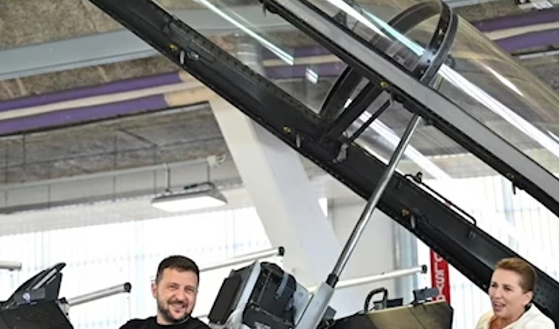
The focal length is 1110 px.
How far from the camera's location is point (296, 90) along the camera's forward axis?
12.3 ft

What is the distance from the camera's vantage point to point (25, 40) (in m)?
8.02

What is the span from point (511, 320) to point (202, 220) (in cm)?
1056

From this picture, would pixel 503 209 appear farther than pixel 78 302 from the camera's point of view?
No

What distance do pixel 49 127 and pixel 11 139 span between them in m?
0.88

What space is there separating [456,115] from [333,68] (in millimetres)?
490

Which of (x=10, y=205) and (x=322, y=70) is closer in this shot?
(x=322, y=70)

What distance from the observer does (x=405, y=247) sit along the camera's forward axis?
11.8 meters

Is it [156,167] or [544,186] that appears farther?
[156,167]

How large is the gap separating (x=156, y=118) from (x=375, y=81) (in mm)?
7564

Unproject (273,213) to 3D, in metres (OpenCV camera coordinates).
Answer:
(-0.05, 0.40, 9.05)

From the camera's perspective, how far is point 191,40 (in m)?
3.64

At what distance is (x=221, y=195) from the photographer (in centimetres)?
1126

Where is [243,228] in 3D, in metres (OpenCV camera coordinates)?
(-0.45, 0.79, 13.75)

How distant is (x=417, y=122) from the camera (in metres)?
3.36

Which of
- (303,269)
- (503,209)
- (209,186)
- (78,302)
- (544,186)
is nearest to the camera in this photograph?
(544,186)

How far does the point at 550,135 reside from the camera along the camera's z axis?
3.47 m

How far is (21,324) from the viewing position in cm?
303

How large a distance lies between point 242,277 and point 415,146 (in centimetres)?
74

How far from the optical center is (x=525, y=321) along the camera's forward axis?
11.1ft

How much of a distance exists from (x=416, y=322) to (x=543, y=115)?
79 centimetres

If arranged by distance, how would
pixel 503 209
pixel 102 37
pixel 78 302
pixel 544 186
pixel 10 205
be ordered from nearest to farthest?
pixel 544 186, pixel 503 209, pixel 78 302, pixel 102 37, pixel 10 205

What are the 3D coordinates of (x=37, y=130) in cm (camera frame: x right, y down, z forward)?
(-233, -33, 1069)
